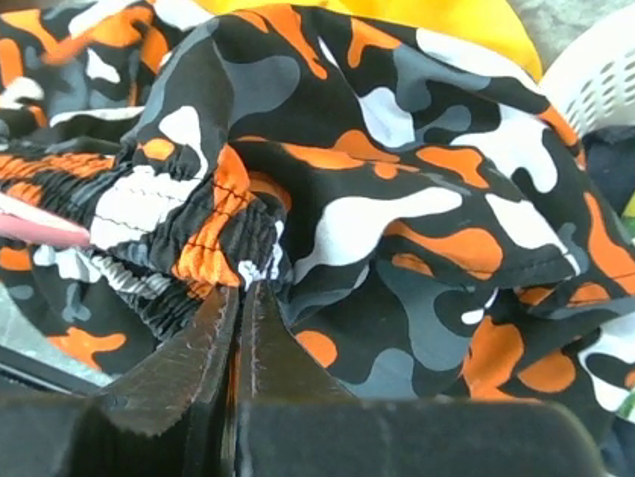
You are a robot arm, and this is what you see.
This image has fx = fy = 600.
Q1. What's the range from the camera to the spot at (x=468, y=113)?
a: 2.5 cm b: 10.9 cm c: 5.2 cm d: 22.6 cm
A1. d

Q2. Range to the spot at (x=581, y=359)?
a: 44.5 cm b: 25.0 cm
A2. b

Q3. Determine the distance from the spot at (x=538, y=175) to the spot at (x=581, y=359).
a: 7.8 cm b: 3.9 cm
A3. a

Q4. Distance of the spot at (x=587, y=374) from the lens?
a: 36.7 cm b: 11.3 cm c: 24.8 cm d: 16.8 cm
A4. c

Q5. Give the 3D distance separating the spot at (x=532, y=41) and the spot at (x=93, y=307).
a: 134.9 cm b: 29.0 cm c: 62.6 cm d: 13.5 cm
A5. b

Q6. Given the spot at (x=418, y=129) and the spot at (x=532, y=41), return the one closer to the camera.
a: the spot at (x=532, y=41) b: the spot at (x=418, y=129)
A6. b

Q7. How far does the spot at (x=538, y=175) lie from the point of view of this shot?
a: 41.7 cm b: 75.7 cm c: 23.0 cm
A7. c

